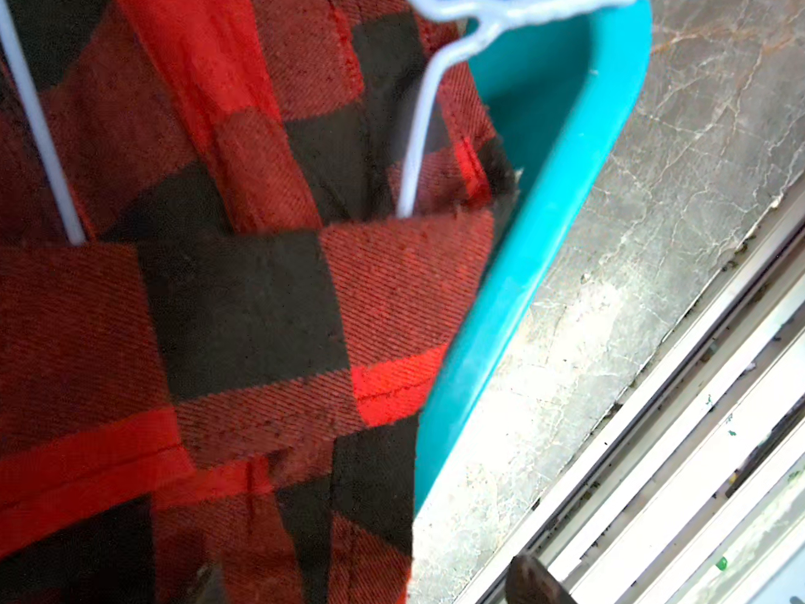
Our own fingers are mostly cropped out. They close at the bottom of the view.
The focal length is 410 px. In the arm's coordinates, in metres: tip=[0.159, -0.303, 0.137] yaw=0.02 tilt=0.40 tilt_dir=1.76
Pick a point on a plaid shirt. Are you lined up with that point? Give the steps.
Plaid shirt: pixel (229, 313)
Spot straight below the gripper: (371, 543)
Gap right in the image: about -0.029 m
Gap up in the image: about 0.058 m
Image right, in the arm's axes = (cos(yaw), sin(yaw)) = (cos(0.02), sin(0.02)) = (1.000, 0.020)
Image up, in the arm's axes = (-sin(yaw), cos(yaw)) = (-0.020, 1.000)
Move = gap right * image right + gap up * image up = -0.029 * (1.000, 0.020) + 0.058 * (-0.020, 1.000) = (-0.030, 0.057) m
Goal = tip + move = (0.159, -0.303) + (-0.030, 0.057) = (0.129, -0.246) m
Distance to move = sqrt((-0.030)^2 + 0.057^2) = 0.064 m
Lined up (within 0.02 m)? 0.064 >= 0.02, so no
